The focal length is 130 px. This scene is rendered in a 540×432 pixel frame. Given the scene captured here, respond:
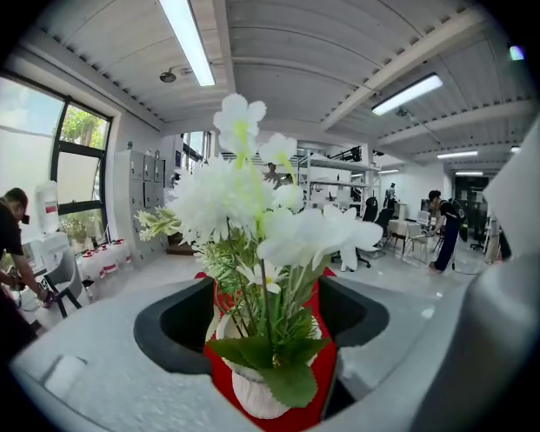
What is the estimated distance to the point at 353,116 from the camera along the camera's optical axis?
6.992 feet

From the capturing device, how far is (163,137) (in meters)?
2.372

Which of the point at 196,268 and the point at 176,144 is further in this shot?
the point at 176,144

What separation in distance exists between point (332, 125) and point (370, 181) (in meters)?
1.761

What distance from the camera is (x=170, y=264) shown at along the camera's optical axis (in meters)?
1.820

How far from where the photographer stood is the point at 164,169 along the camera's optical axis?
2155 mm

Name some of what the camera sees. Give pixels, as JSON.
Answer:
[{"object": "flower stems", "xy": [264, 308]}]

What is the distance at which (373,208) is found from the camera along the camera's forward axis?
1.763 meters

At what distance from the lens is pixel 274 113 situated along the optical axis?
7.753 ft

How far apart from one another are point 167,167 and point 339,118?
376.5cm

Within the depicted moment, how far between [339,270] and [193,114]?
13.572 ft

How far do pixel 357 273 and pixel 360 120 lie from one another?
3126 millimetres

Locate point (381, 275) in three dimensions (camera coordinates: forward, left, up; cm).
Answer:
(154.2, -167.8, -91.1)

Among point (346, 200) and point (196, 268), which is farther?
point (346, 200)

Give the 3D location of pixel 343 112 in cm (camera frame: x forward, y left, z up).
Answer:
(188.7, -138.8, 193.5)

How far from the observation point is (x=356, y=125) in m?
2.435

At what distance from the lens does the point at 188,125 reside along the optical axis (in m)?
2.359
